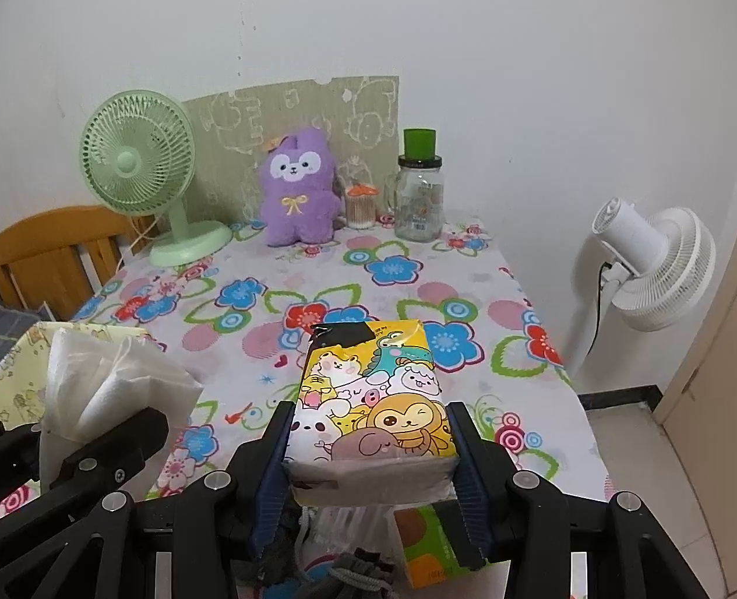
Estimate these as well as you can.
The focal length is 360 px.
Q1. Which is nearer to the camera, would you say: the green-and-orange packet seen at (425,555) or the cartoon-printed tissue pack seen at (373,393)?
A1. The cartoon-printed tissue pack

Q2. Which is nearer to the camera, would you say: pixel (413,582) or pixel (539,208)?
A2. Pixel (413,582)

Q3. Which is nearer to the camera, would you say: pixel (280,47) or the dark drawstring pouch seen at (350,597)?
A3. The dark drawstring pouch seen at (350,597)

